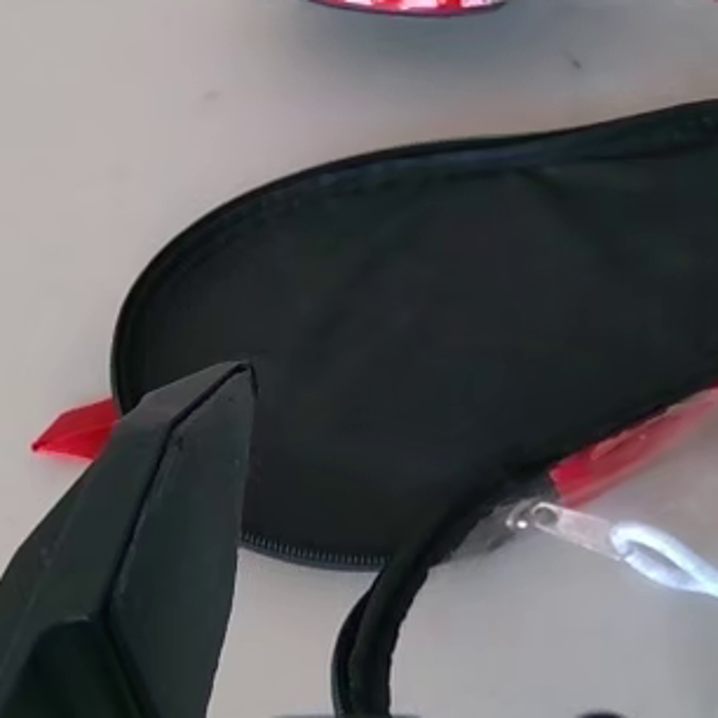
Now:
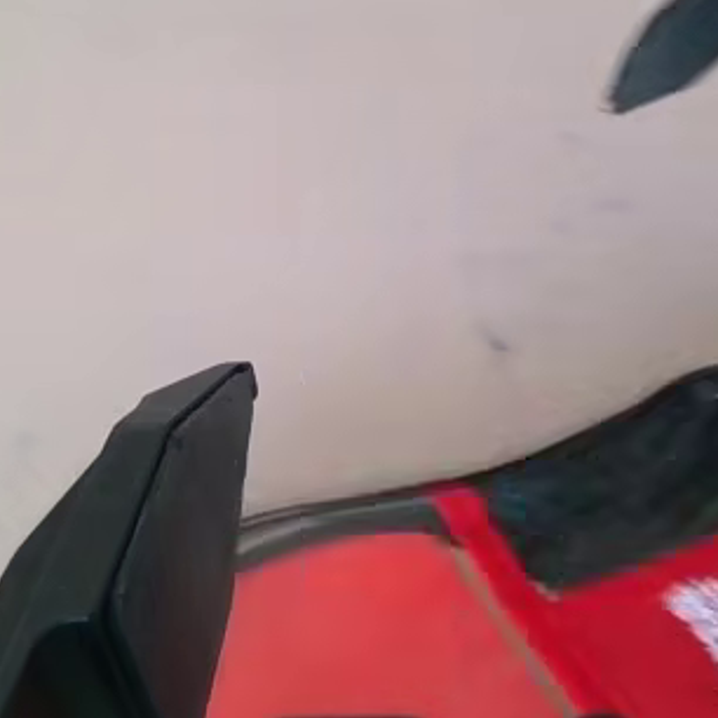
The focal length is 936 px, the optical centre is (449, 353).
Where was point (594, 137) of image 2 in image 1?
out of view
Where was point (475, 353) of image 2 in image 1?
[561, 74]
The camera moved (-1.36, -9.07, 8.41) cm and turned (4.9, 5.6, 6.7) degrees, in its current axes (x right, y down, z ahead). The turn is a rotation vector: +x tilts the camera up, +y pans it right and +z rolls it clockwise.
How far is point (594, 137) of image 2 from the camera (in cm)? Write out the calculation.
In image 1: out of view, so can't triangulate
Depth by eye ≈ 45.2 cm
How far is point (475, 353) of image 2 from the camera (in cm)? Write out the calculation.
In image 1: (561, 74)
Lens distortion: small
Corrected for the turn = (561, 74) rotated by (-4.9, -5.6, -6.7) degrees = (440, 155)
Disparity in y = 155 - 353 = -198 px
Pixels from centre = 155 - 353 = -198 px
Depth = (focal length · move down - pixels from centre · move ahead) / disparity = (936 · (-9.07) - (-198) · 8.41) / (-198) = (-8489.52 - (-1665.18)) / (-198) = -6824.34 / (-198) = 34.5 cm
